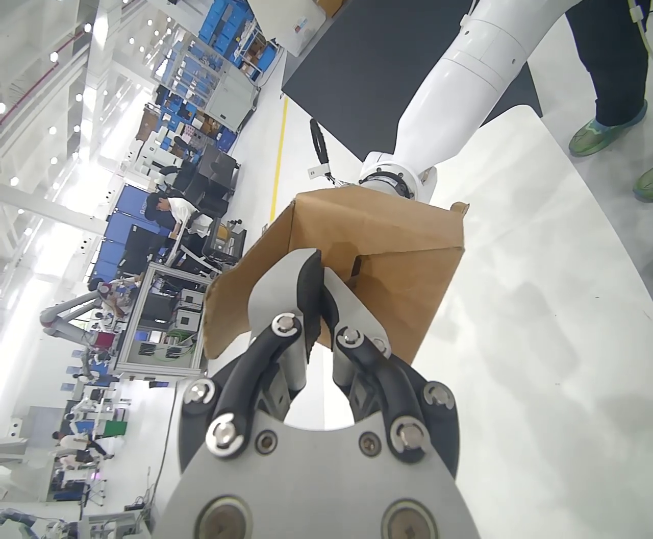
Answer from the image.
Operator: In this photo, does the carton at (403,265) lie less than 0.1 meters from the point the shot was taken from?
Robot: no
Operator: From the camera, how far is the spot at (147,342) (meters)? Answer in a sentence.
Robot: The distance between the lens and the spot at (147,342) is 2.645 meters.
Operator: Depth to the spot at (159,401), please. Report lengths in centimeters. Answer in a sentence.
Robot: The distance from the camera to the spot at (159,401) is 384.1 centimeters.
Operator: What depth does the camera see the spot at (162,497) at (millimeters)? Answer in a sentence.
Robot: The spot at (162,497) sits 2838 millimeters from the camera.
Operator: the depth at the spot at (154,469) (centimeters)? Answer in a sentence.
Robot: The spot at (154,469) sits 322.7 centimeters from the camera.
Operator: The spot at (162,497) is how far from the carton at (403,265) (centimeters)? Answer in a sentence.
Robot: The real-world distance between the carton at (403,265) and the spot at (162,497) is approximately 442.7 centimeters.
